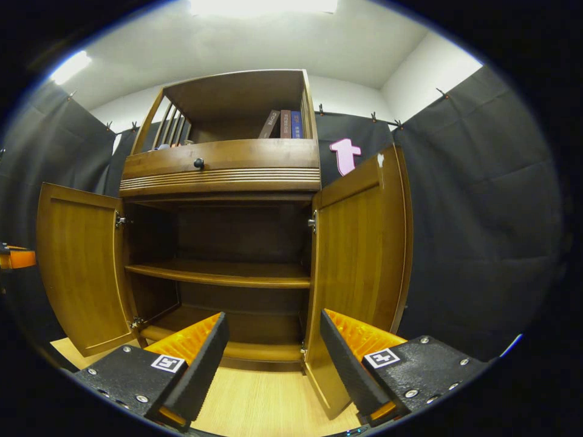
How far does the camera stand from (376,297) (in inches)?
7.13

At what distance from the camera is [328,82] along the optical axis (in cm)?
191.1

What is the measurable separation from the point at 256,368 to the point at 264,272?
40.6cm

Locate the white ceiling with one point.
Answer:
(257, 48)

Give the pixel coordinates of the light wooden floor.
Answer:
(257,406)

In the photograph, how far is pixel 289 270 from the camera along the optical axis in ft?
1.95

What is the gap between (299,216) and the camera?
821mm

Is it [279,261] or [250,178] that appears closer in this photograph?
[250,178]

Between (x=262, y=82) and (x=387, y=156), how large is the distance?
726 millimetres

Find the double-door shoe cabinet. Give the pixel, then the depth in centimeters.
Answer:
[220,243], 79.6 centimeters

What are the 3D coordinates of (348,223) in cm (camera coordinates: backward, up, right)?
(-27.5, -0.8, 8.3)

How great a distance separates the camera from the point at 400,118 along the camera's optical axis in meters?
1.73

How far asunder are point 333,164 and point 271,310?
93.9cm

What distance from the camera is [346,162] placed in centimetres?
108.7

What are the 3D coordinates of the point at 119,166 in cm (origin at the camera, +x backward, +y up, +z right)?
(-78.5, 37.3, -102.3)

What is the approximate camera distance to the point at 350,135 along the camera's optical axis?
1133 mm

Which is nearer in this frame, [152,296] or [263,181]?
[263,181]

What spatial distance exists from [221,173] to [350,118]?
1.17 m

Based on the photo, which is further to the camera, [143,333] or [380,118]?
[380,118]

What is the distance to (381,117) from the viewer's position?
47.67 inches
